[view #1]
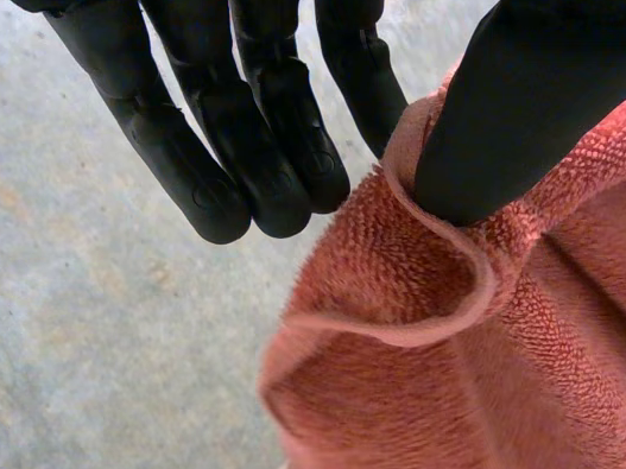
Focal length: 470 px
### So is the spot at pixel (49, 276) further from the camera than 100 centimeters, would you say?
No.

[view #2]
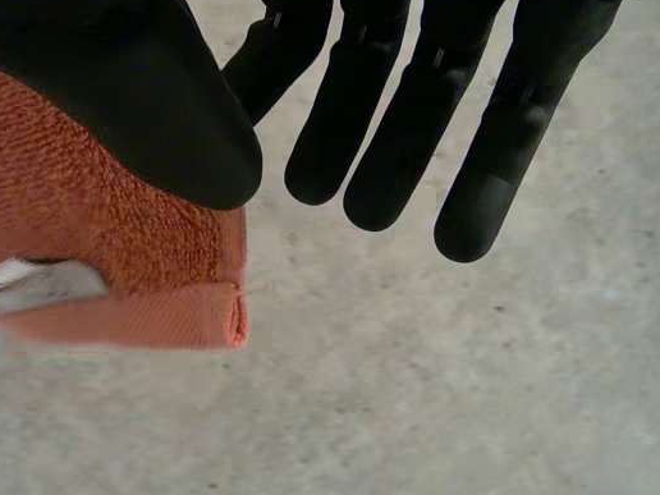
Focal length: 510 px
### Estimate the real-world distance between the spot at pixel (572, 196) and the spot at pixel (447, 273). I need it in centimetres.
roughly 23.0 centimeters

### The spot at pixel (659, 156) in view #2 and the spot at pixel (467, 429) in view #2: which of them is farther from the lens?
The spot at pixel (659, 156) in view #2 is further.

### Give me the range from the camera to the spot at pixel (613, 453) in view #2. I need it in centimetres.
74.6 centimeters or so.

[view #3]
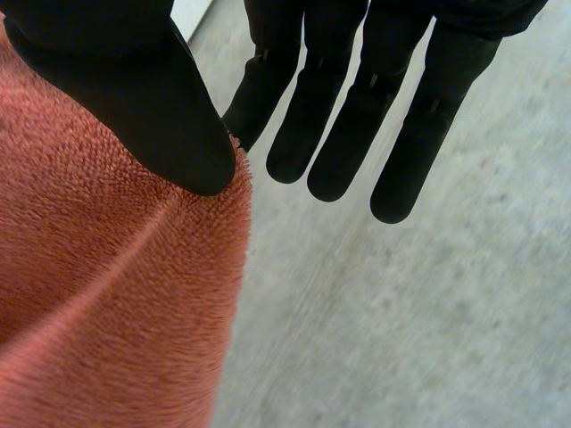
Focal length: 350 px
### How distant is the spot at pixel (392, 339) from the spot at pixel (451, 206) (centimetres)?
About 22.2 centimeters, straight-line.

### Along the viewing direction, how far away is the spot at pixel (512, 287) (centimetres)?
It's about 48.4 centimeters away.

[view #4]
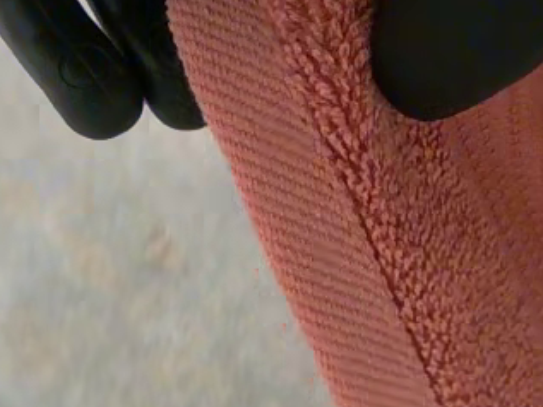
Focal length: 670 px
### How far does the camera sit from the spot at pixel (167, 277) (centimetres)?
Somewhere near 62.1 centimeters.

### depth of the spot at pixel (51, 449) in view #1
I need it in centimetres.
The spot at pixel (51, 449) in view #1 sits about 58.8 centimeters away.

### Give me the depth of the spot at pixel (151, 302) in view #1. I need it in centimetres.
It's 62.0 centimeters away.

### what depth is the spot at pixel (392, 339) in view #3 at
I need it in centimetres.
52.3 centimeters.

